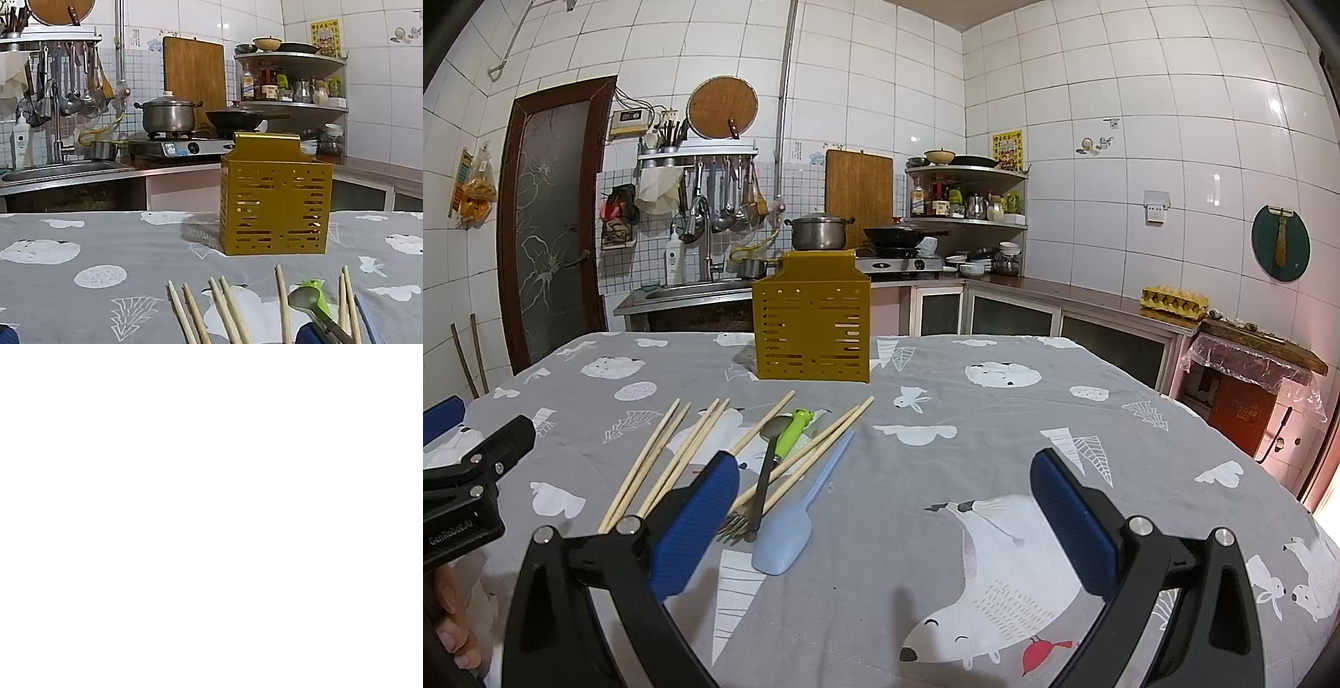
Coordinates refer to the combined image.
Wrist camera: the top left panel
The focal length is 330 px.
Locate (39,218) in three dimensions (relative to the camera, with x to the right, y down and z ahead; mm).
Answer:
(-316, 79, 557)

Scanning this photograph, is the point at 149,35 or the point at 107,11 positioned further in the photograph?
the point at 149,35

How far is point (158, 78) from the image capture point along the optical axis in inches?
73.09

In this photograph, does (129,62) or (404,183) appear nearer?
(404,183)

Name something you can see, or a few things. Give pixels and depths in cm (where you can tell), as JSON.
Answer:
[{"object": "green handle", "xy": [325, 305], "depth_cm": 30.4}, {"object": "sink", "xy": [58, 170]}, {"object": "yellow slotted utensil holder", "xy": [275, 198], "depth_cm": 44.9}, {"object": "grey tablecloth", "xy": [68, 312], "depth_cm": 27.8}]

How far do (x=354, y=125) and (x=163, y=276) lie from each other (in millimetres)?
2048

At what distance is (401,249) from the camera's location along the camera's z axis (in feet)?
1.570

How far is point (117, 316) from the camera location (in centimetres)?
28.3

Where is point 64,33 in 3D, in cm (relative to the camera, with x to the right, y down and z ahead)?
(-67.8, -71.4, 144.8)

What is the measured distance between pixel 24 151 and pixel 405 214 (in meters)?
1.499

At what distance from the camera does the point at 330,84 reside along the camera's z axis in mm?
2130

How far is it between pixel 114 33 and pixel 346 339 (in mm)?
1795

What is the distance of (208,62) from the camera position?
203.1 cm

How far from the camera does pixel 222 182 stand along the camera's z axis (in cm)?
48.1

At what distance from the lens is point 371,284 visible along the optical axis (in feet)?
1.190

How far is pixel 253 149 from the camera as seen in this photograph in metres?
0.515

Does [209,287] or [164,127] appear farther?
[164,127]

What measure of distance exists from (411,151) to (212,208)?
4.237 feet
